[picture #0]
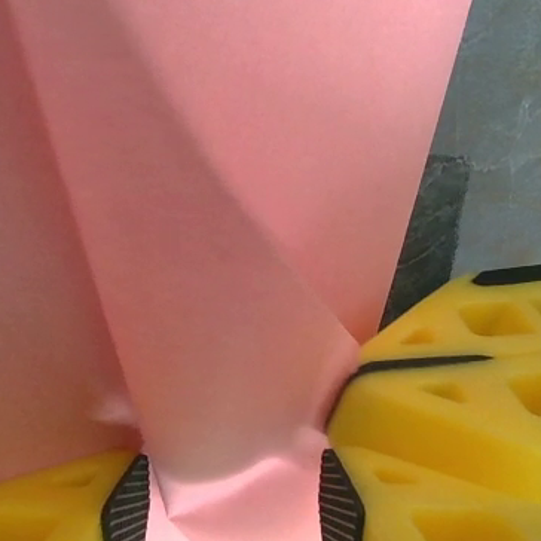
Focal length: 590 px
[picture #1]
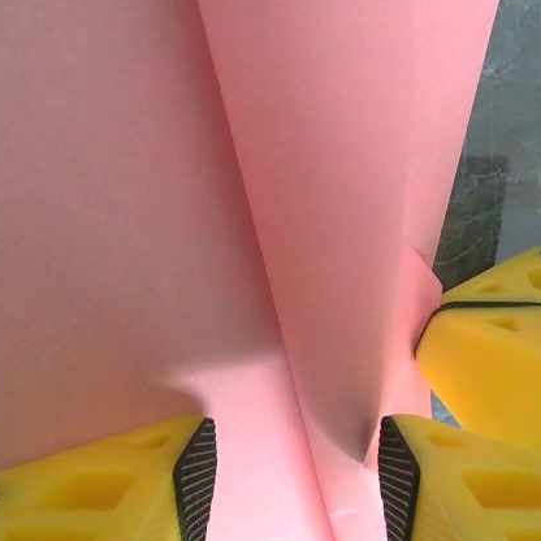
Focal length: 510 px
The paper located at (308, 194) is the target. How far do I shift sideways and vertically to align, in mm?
Right: 2 mm, up: 43 mm.
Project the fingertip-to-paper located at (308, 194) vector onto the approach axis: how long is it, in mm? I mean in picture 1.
10 mm.
